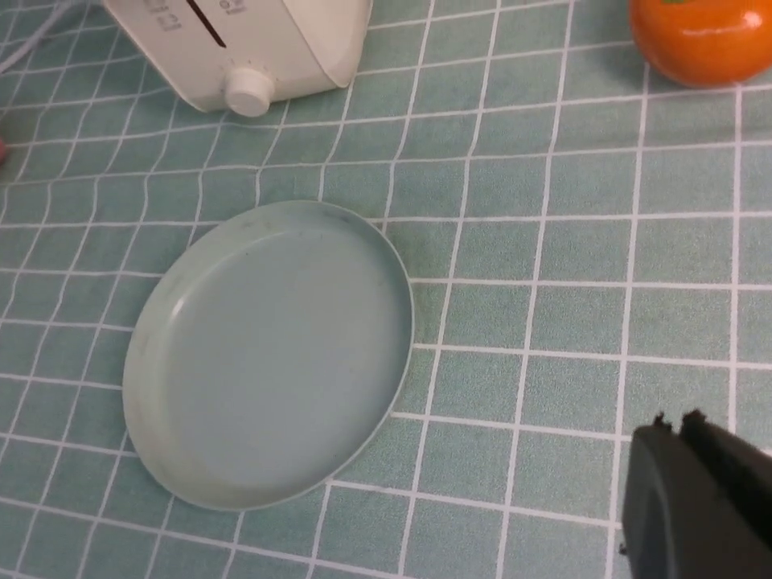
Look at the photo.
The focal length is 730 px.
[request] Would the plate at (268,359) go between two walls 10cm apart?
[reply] no
